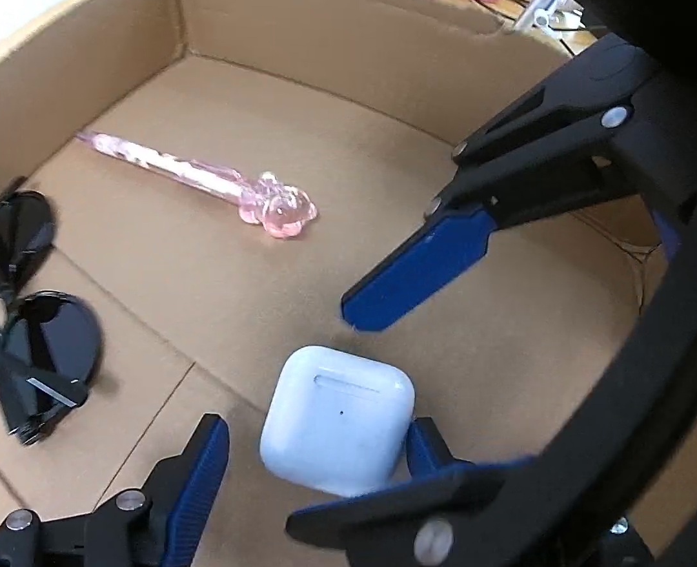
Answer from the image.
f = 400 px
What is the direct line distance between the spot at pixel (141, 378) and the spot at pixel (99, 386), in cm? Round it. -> 2 cm.
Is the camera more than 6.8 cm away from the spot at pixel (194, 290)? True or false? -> True.
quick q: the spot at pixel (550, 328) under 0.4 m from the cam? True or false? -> True.
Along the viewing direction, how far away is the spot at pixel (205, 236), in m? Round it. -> 0.16 m.
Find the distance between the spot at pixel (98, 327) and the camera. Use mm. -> 138 mm.
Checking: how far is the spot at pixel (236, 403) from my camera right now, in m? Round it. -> 0.13 m.
